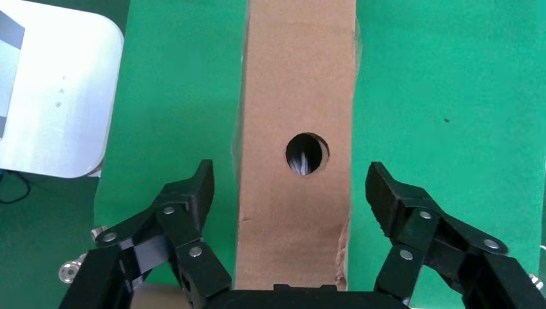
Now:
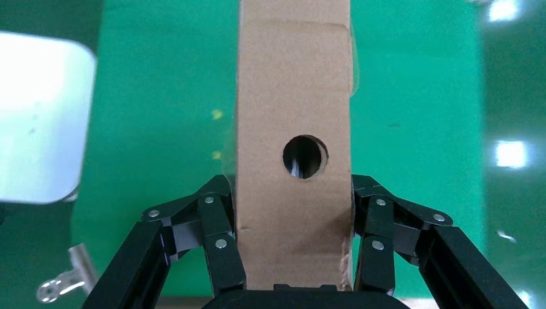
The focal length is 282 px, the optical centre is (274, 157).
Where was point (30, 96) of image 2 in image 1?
[57, 66]
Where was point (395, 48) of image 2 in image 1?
[454, 31]
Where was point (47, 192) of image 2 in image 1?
[71, 168]
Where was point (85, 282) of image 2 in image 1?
hidden
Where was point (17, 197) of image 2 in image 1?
[42, 171]
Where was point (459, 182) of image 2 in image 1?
[517, 188]
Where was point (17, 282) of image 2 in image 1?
[40, 257]
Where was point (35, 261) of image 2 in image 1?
[57, 236]
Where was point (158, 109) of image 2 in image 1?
[187, 87]
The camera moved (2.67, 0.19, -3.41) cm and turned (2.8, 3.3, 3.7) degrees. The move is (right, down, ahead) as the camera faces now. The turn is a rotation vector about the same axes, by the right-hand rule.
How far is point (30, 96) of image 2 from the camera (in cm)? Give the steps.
Same point in image 1: (57, 66)
Lens distortion: small
Corrected for the turn = (57, 66) rotated by (-2.8, -3.3, -3.7) degrees = (28, 92)
Disparity in y = 92 - 96 = -4 px, too small to triangulate
Estimated depth ≈ 43.3 cm
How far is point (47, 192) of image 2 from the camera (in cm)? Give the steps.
Same point in image 1: (71, 168)
Lens distortion: small
Corrected for the turn = (71, 168) rotated by (-2.8, -3.3, -3.7) degrees = (46, 197)
Disparity in y = 197 - 192 = 5 px, too small to triangulate
Estimated depth ≈ 41.9 cm
